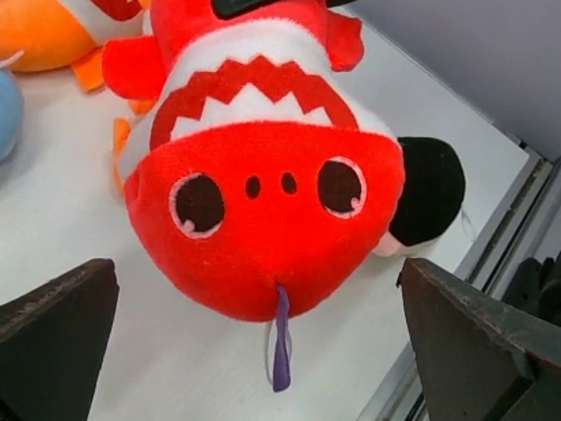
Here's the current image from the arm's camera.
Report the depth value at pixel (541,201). Maybe 0.591 m.
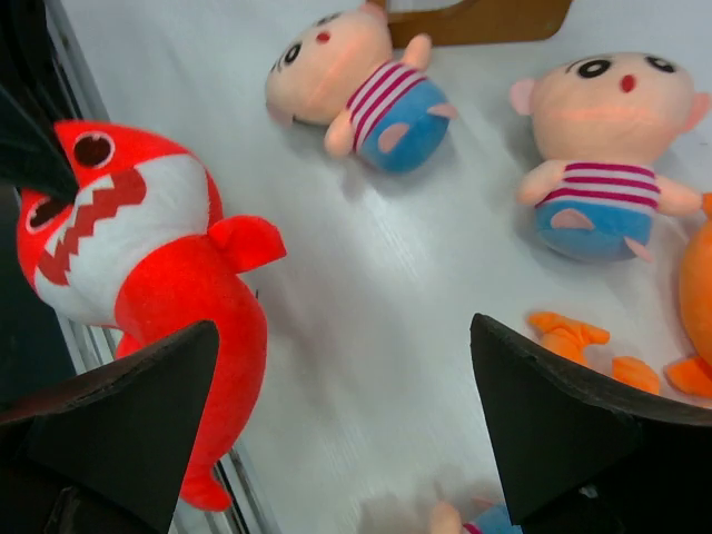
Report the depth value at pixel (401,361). Maybe 0.398 m.
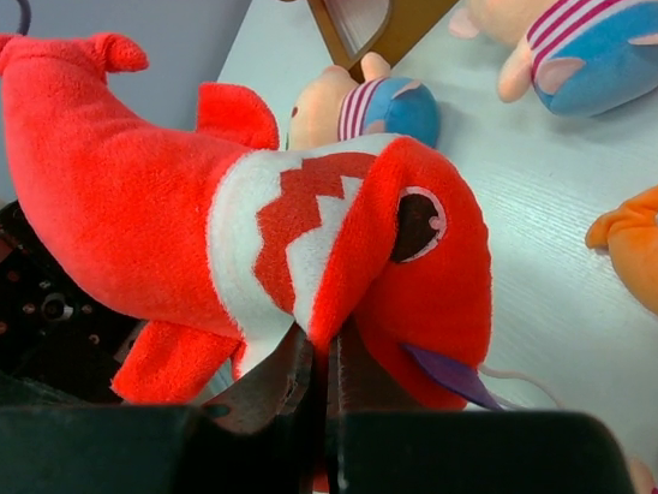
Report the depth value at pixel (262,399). Maybe 0.078 m.
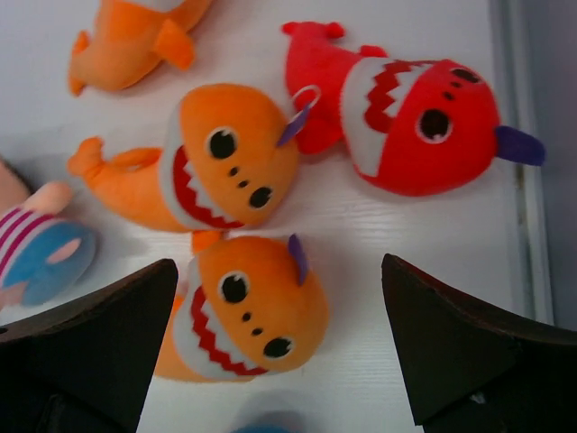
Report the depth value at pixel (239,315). Maybe 0.254 m.
